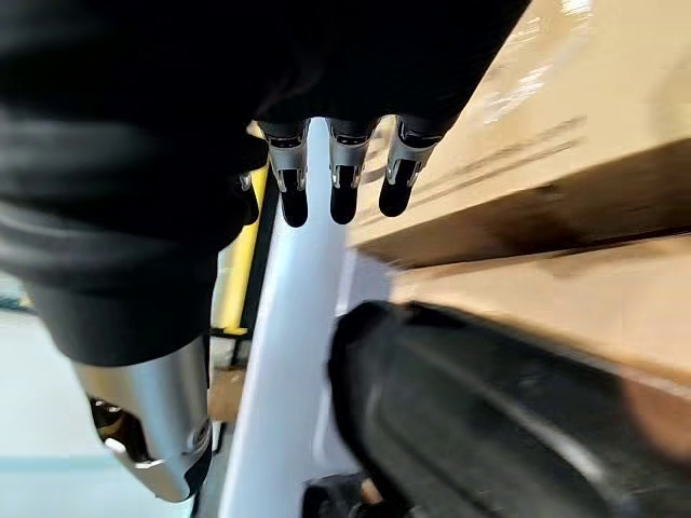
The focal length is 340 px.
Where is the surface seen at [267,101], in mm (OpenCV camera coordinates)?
(-10, -28, 56)

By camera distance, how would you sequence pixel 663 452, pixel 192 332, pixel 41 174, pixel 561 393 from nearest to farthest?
pixel 41 174, pixel 192 332, pixel 663 452, pixel 561 393

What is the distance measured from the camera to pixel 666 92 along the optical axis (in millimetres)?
102

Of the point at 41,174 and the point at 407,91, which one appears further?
the point at 407,91

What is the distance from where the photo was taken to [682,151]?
101mm

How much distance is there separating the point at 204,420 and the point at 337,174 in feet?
0.356

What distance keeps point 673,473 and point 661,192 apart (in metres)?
0.093

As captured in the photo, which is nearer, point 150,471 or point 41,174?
point 41,174

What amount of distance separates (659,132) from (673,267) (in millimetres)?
51

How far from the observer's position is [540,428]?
0.472 ft

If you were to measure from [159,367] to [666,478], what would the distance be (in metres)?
0.153

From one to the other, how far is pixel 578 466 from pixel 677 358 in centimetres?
5.2

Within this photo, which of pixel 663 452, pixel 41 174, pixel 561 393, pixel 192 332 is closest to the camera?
pixel 41 174

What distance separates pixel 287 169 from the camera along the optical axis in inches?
5.47

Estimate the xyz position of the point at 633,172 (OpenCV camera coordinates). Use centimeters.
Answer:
(10.2, -3.5, 11.4)

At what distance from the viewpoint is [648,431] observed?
4.48 inches

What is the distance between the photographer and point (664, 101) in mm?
102

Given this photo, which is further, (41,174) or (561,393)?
(561,393)

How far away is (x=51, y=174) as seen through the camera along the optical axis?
45mm

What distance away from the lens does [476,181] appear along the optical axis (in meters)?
0.162

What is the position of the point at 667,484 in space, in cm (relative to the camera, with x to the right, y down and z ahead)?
(10.7, 6.6, 10.5)

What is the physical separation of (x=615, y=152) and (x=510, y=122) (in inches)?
2.06

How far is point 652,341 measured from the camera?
120 millimetres
